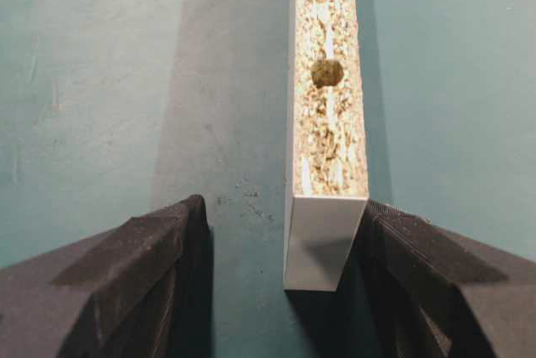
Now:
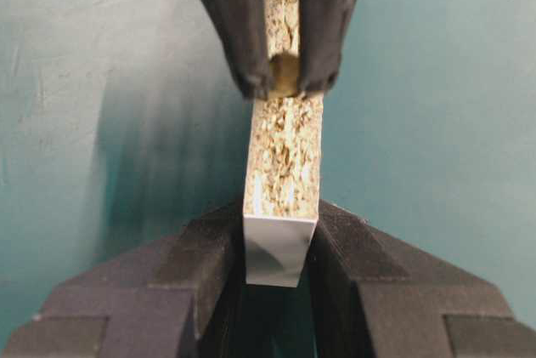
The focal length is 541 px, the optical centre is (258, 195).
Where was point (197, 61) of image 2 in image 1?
[209, 69]
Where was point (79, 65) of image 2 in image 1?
[94, 73]
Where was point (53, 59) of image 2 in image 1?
[69, 67]
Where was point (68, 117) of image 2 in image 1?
[82, 120]
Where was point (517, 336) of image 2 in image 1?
on the gripper
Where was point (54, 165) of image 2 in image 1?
[68, 164]
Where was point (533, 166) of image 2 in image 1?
out of view
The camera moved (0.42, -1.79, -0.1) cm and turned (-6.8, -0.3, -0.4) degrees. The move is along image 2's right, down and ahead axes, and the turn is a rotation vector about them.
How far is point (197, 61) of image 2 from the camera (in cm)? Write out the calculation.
Match in image 1: (209, 69)
Lens distortion: small
Without the rotation = (209, 69) rotated by (6.8, 0.3, 0.4) degrees = (211, -1)
Disparity in y = -1 − 61 = -62 px
Pixels from centre = -1 − 195 = -196 px
Depth = (focal length × move down − pixels from centre × move ahead) ÷ disparity = (541 × (-1.79) − (-196) × (-0.1)) ÷ (-62) = (-968.39 − 19.6) ÷ (-62) = -987.99 ÷ (-62) = 15.9 cm
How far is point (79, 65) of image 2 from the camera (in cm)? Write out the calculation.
Match in image 1: (94, 73)
Lens distortion: small
Without the rotation = (94, 73) rotated by (6.8, 0.3, 0.4) degrees = (93, 2)
Disparity in y = 2 − 65 = -63 px
Pixels from centre = 2 − 195 = -193 px
Depth = (focal length × move down − pixels from centre × move ahead) ÷ disparity = (541 × (-1.79) − (-193) × (-0.1)) ÷ (-63) = (-968.39 − 19.3) ÷ (-63) = -987.69 ÷ (-63) = 15.7 cm
